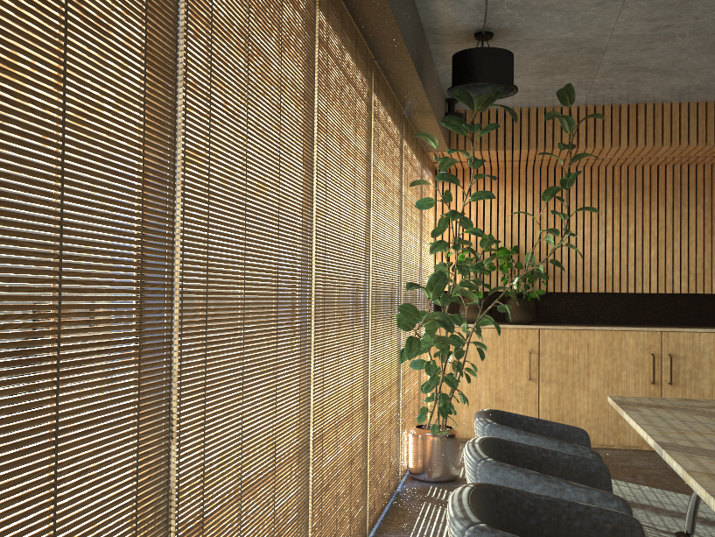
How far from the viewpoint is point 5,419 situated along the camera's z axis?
4.43ft

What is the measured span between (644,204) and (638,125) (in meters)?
1.33

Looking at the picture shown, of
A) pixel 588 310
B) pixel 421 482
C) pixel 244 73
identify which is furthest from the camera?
pixel 588 310

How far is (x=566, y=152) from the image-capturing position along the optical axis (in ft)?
26.3

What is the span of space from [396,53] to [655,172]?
16.2ft

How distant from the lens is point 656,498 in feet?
20.0

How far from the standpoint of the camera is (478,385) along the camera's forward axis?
27.6 ft

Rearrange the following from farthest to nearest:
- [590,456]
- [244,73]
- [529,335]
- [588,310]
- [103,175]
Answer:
[588,310] → [529,335] → [590,456] → [244,73] → [103,175]

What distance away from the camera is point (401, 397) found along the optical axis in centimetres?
638

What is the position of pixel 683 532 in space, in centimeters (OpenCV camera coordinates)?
(200, 162, 476)

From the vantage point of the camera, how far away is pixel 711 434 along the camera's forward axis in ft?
11.9

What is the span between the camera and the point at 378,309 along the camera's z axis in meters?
5.22

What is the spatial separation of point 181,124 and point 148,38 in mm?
264

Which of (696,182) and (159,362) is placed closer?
(159,362)

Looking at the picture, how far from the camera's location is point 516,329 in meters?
8.34

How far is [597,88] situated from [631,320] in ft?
9.81

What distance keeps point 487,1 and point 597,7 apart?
81 cm

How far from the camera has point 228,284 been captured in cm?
243

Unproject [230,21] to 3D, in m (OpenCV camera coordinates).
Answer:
(-0.40, -0.77, 2.44)

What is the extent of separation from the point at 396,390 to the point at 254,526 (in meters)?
3.44

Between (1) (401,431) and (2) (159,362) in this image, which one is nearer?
(2) (159,362)

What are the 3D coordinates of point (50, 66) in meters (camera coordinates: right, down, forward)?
(-0.59, -0.39, 1.48)

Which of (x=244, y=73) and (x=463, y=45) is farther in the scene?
(x=463, y=45)
